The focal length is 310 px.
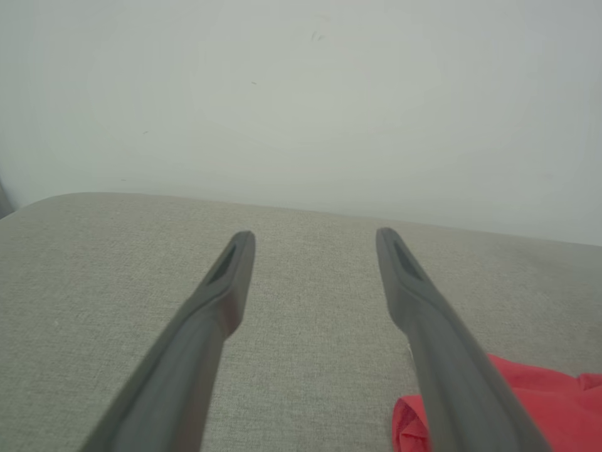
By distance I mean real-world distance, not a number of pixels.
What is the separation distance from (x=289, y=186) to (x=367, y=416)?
1.684 feet

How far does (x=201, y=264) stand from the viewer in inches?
14.20

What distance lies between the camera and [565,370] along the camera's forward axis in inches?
10.49

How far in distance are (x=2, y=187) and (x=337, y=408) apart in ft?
2.983

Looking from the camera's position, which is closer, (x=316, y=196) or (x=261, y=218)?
(x=261, y=218)

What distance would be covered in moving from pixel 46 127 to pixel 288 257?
0.623 metres

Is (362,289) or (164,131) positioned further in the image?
(164,131)

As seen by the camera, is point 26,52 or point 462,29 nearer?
point 462,29

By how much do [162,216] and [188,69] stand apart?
0.300 m

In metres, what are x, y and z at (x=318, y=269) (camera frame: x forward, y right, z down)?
(0.369, 0.021, 0.050)

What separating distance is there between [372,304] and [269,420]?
15.0cm

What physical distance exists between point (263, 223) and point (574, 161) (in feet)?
2.268

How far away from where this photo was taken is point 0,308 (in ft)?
0.963

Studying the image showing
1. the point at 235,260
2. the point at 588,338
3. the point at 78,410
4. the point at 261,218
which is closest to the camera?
the point at 235,260

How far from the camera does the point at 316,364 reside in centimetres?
26.3

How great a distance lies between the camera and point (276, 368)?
0.259 m

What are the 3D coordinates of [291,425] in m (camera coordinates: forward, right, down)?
(0.223, -0.007, 0.142)

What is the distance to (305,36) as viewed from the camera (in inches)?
20.87

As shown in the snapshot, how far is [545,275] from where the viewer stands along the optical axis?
1.311 feet

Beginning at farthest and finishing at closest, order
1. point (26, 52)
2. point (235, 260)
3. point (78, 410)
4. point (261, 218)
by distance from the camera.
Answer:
point (26, 52) → point (261, 218) → point (78, 410) → point (235, 260)

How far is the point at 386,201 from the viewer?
688mm

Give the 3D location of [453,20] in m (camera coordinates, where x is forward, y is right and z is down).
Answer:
(0.499, 0.265, -0.362)

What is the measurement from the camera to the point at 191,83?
23.13 inches
